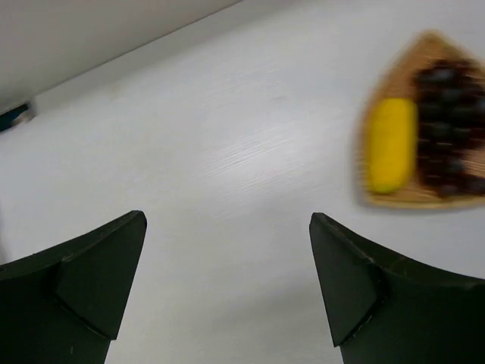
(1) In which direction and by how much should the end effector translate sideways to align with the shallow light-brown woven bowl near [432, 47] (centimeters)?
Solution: That's 24.9 centimeters to the right.
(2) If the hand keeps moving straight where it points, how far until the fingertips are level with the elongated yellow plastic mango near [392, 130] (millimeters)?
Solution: I'd say 193 millimeters.
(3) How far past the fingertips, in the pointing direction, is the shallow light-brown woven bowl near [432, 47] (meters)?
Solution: 0.289 meters or so.
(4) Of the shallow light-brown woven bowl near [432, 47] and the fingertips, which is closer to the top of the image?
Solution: The shallow light-brown woven bowl near [432, 47] is nearer the top of the image than the fingertips.
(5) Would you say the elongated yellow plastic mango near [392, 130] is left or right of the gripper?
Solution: Right!
